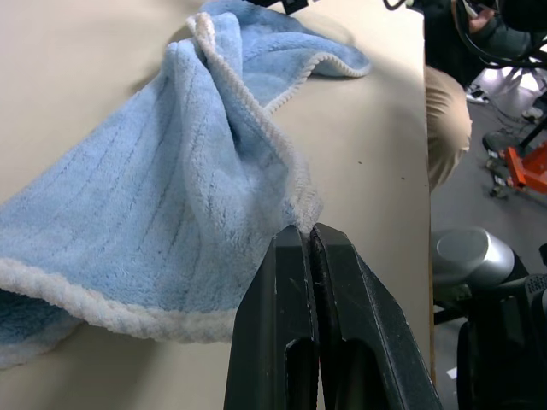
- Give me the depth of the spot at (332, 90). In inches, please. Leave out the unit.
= 13.0
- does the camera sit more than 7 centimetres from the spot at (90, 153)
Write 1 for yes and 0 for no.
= 1
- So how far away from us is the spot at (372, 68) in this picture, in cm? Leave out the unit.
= 39.6
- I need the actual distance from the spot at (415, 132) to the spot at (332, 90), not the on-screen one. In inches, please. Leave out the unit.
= 3.5
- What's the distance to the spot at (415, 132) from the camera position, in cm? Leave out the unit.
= 31.9
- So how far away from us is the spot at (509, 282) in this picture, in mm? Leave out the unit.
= 350
